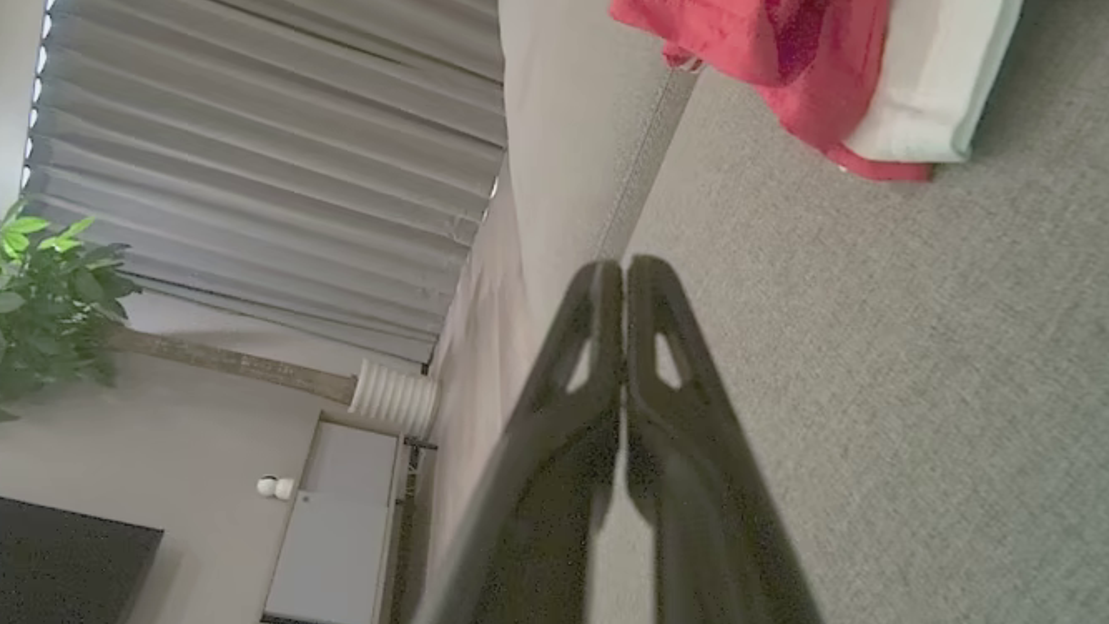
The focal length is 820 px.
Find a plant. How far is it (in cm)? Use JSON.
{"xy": [34, 313], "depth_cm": 305.6}
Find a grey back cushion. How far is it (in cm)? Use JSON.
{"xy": [594, 97], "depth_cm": 72.9}
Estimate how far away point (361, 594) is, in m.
2.537
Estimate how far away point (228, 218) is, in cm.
396.5
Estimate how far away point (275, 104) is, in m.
3.768
